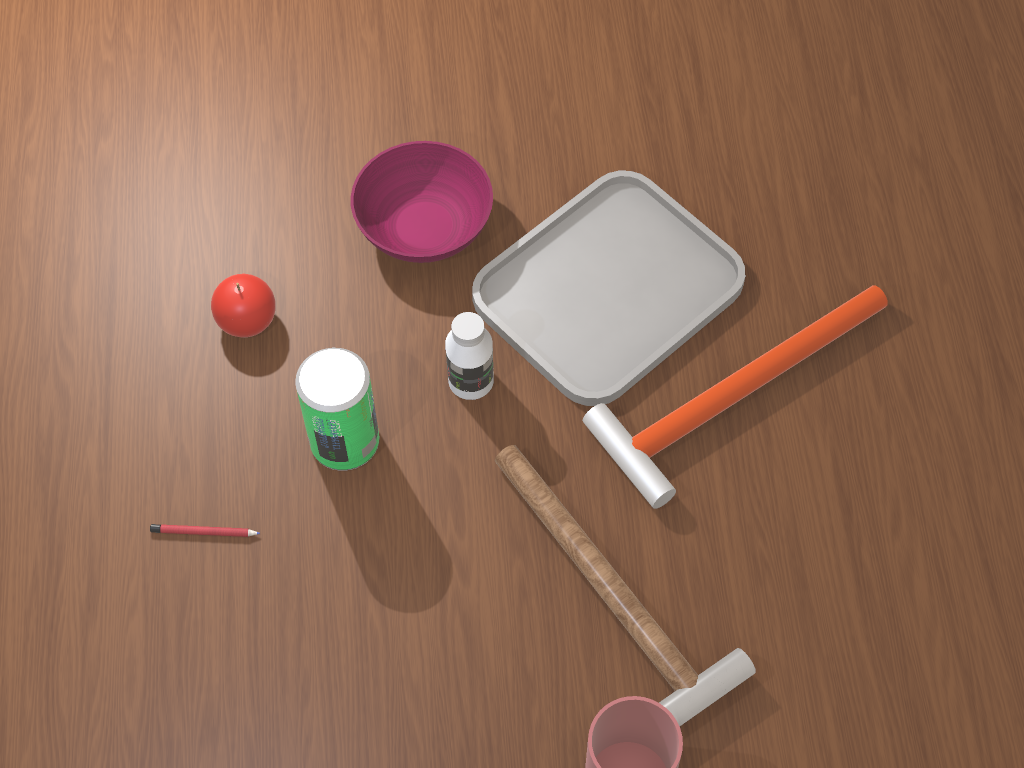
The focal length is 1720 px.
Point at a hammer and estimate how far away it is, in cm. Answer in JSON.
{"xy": [719, 397], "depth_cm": 161.9}
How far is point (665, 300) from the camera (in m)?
1.699
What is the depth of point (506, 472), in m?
1.590
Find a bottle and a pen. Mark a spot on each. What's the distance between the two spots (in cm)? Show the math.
Bottle: pixel (469, 357), depth: about 158.5 cm
Pen: pixel (202, 530), depth: about 157.4 cm
Difference in the image plane: about 29.2 cm
Depth difference = 158.5 - 157.4 = 1.1 cm
Distance = sqrt(difference in the image plane^2 + depth difference^2) = sqrt(29.2^2 + 1.1^2) = 29.2 cm
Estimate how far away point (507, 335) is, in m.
1.668
